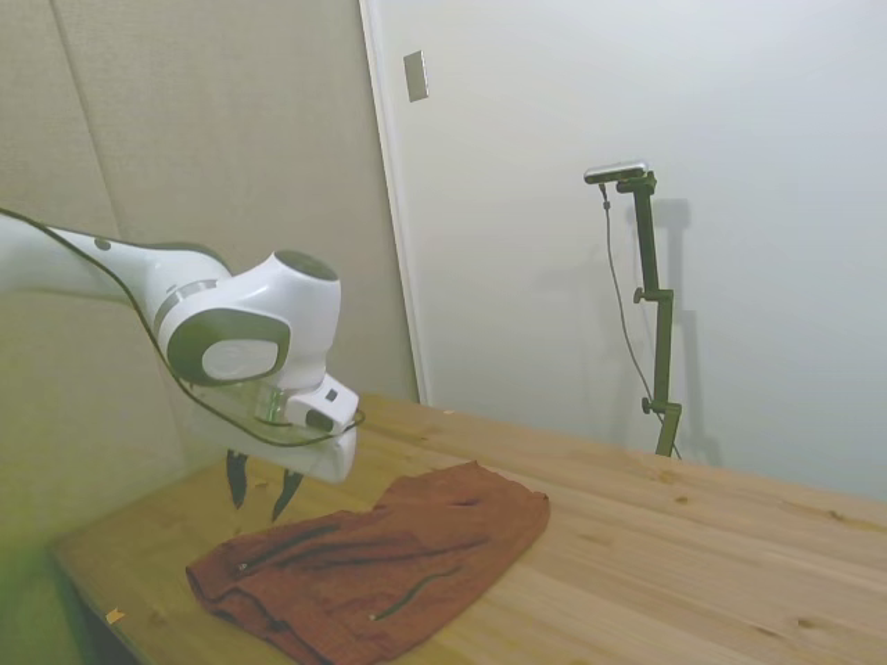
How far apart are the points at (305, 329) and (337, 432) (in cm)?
12.8
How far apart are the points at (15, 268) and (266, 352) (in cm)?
20.5
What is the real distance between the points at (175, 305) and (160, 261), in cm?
7.8
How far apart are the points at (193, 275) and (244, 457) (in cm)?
24.4
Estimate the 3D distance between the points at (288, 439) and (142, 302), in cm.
21.7
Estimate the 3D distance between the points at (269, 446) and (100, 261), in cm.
26.8
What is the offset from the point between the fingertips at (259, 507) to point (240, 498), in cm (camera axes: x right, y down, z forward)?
-1.9, -1.8, -1.7
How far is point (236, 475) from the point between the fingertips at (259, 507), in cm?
6.1
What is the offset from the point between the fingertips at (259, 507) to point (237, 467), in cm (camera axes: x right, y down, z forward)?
-1.6, -6.1, -3.5
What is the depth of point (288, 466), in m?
0.654
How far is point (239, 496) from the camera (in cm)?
69.2
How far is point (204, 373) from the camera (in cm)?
50.2
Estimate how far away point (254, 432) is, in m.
0.641
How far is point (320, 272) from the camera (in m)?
0.562
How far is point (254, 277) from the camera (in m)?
0.534
